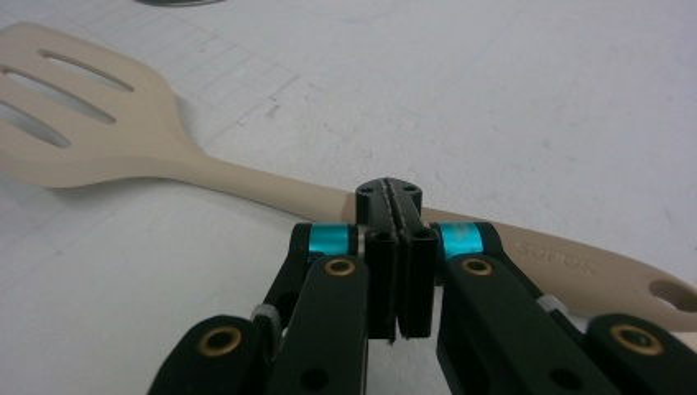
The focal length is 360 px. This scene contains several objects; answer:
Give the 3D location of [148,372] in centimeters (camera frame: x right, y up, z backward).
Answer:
(-6.3, -5.5, -11.2)

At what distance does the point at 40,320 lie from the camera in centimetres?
12.4

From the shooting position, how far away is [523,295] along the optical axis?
0.06 metres

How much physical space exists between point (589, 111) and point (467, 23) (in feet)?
0.31

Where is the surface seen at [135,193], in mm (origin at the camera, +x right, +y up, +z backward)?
(-94, 2, -157)

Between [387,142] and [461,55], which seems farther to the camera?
[461,55]

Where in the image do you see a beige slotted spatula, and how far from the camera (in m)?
(124,130), 0.165 m

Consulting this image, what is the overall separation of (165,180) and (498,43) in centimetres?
19.5

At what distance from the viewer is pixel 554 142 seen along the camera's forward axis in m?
0.16

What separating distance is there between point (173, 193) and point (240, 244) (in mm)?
44

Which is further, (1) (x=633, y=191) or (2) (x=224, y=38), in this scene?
(2) (x=224, y=38)

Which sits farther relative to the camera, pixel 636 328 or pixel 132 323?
pixel 132 323

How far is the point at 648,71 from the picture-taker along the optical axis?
0.602 feet

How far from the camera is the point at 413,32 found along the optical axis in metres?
0.22

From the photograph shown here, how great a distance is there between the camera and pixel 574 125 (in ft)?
0.54

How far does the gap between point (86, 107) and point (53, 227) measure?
8.0 centimetres

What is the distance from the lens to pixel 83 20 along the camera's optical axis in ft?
0.85

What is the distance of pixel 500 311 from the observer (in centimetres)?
5.6
